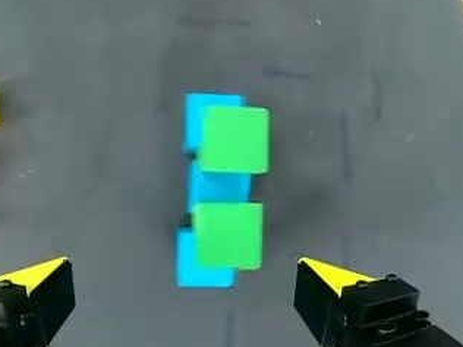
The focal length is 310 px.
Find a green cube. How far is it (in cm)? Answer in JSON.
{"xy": [226, 227], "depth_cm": 13.5}
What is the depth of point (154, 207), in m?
0.191
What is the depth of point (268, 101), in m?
0.203
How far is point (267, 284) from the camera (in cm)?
19.1
